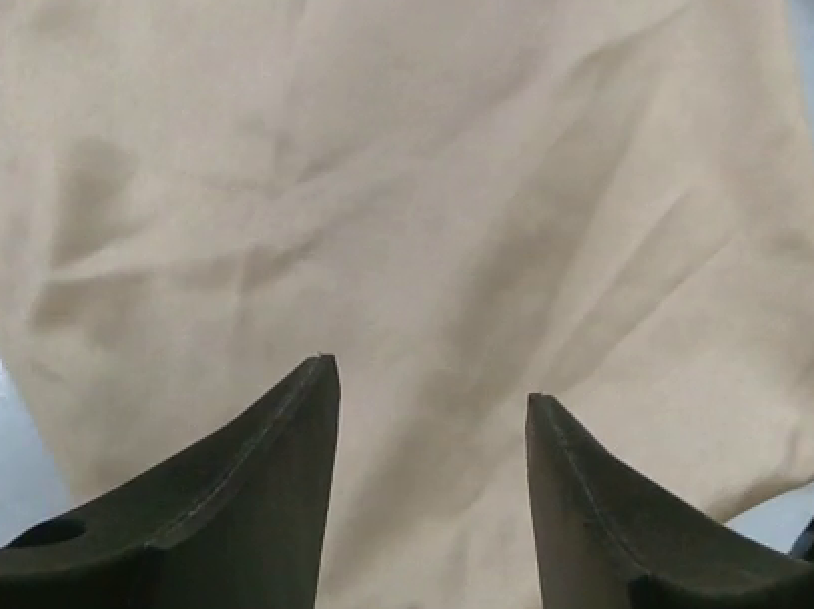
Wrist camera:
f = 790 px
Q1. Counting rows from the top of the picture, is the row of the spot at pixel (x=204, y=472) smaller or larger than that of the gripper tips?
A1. larger

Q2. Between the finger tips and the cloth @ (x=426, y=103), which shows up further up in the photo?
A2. the cloth @ (x=426, y=103)

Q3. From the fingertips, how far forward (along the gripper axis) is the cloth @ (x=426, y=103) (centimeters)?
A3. 10.9

